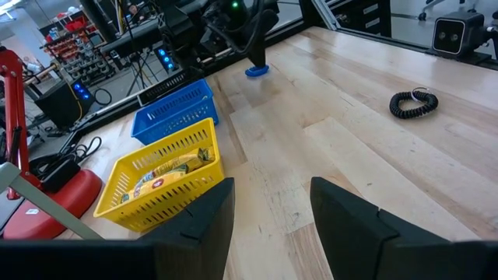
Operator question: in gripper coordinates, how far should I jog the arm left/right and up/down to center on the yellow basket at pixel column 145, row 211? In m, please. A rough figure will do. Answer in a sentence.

Move the gripper 0.13m to the left and 0.12m down.

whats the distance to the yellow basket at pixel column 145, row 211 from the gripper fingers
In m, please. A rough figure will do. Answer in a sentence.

I'd put it at 0.23m.

